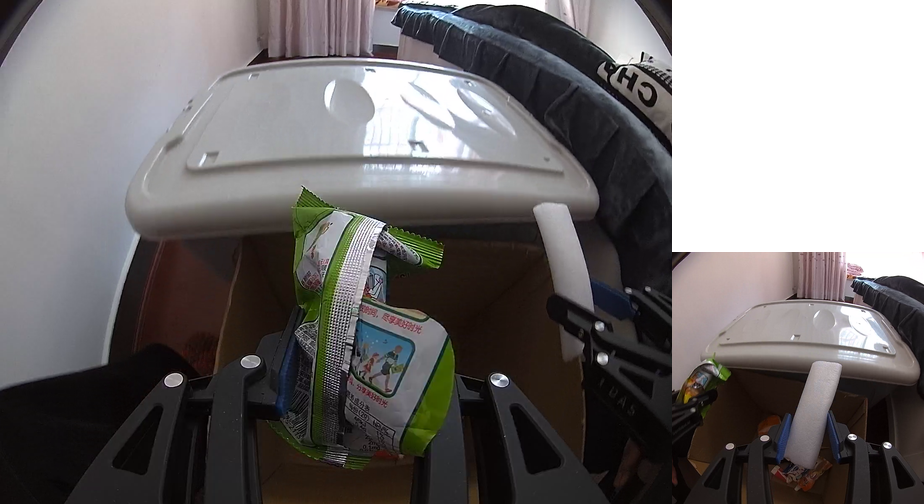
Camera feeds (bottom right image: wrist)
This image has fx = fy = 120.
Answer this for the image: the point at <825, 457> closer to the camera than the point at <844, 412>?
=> No
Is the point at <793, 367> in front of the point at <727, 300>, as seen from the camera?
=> Yes
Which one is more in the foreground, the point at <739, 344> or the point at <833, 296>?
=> point at <739, 344>
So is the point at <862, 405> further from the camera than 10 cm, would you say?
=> Yes
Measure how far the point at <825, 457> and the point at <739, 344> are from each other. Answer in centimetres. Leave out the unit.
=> 46.7
